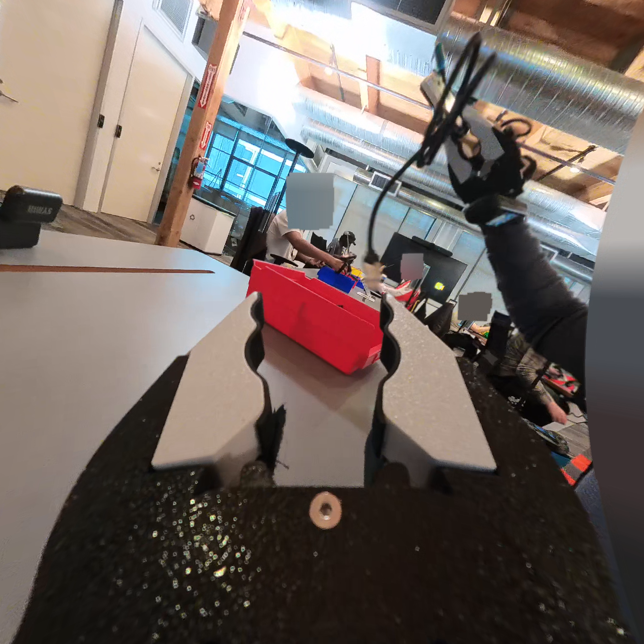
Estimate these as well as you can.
<question>Find the distance between the surface at (444, 327) and the camera.</question>
<answer>about 4.45 m</answer>
<question>the camera and the surface at (385, 122) more than 10 m apart? (Y/N)</question>
<answer>N</answer>
<question>Distance, the surface at (154, 119) to the surface at (385, 122)?</question>
<answer>about 3.48 m</answer>
<question>Please identify which of the surface at (154, 119) and the surface at (563, 447) is nearest the camera.</question>
<answer>the surface at (563, 447)</answer>
<question>Estimate the camera's range to the surface at (623, 112).</question>
<answer>about 1.99 m</answer>
<question>How long would a straight line from the surface at (623, 112) to the surface at (192, 86) be?</question>
<answer>about 5.43 m</answer>
<question>What distance separates the surface at (535, 448) from the camera?</question>
<answer>about 0.06 m</answer>
